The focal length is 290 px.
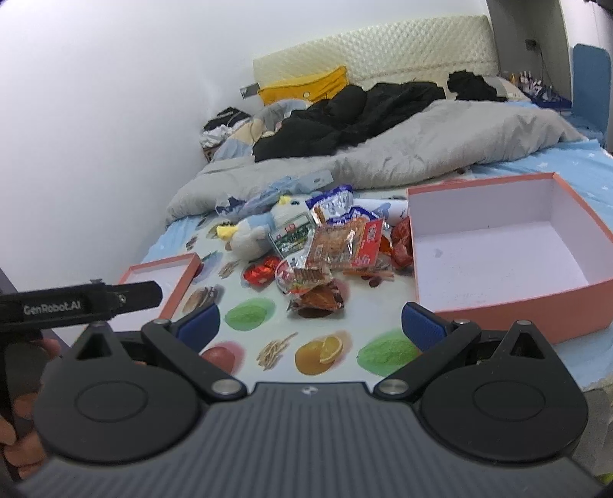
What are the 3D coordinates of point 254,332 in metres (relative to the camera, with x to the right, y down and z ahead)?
(-0.102, 0.173, 0.492)

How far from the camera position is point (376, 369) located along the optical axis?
365 mm

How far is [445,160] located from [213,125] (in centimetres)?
179.4

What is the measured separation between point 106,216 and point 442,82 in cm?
222.2

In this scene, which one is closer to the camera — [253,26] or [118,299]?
[118,299]

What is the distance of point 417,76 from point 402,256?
174.2cm

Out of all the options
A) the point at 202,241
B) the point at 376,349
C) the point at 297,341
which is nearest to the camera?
the point at 376,349

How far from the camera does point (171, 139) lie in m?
1.64

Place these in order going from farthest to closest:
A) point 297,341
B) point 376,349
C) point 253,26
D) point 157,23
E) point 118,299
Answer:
point 253,26 → point 157,23 → point 297,341 → point 376,349 → point 118,299

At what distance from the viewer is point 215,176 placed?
3.350 feet

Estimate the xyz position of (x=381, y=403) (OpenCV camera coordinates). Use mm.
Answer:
(15, 35, 51)

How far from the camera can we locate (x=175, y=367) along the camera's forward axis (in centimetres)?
6.2

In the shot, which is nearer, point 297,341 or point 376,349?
point 376,349

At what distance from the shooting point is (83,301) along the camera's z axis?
11.7 centimetres

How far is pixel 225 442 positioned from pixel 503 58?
2387 millimetres

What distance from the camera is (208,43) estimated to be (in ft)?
6.00

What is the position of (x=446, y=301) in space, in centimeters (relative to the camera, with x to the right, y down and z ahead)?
(22.3, 10.5, 42.2)

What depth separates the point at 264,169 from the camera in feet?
3.03

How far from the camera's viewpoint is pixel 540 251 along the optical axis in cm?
41.7

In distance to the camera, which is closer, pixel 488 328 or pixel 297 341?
pixel 488 328

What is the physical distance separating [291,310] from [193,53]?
2.28m

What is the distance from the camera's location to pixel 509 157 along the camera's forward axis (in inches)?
26.46

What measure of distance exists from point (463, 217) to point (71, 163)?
1.51 m
